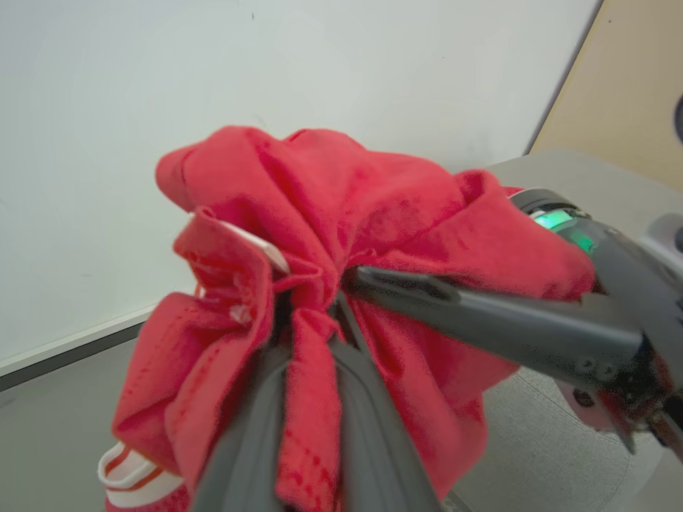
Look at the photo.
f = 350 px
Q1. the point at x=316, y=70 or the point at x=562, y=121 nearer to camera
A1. That's the point at x=316, y=70.

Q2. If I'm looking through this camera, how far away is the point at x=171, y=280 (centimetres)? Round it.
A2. Maybe 71 centimeters.

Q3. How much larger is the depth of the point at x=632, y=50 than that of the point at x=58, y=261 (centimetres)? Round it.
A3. My estimate is 63 centimeters.

